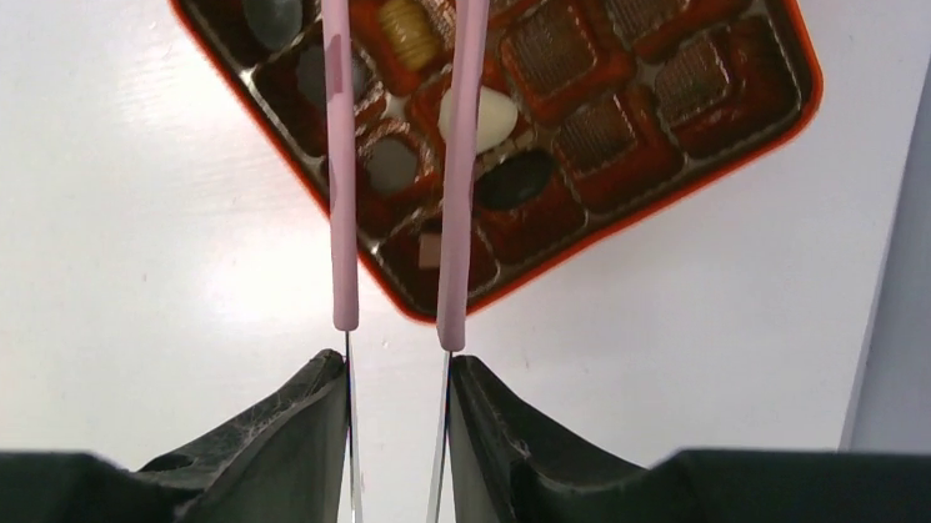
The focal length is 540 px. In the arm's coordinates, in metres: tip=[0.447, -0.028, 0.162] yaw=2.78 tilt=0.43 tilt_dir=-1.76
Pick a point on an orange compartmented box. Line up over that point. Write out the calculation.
Orange compartmented box: pixel (651, 84)
Where the gripper would land: (418, 230)
Offset right in the image ≈ 0.091 m
Offset up in the image ≈ 0.063 m
Image right, in the arm's axes = (cos(yaw), sin(yaw)) = (cos(2.78), sin(2.78)) = (-0.935, 0.354)
Image up, in the arm's axes = (-sin(yaw), cos(yaw)) = (-0.354, -0.935)
Move = offset right × image right + offset up × image up = 0.091 × (-0.935, 0.354) + 0.063 × (-0.354, -0.935) = (-0.107, -0.027) m
New position = tip + move = (0.447, -0.028) + (-0.107, -0.027) = (0.340, -0.055) m
Distance to move = √((-0.107)² + (-0.027)²) = 0.110 m
Lined up already (within 0.02 m)? 0.110 ≥ 0.02, so no
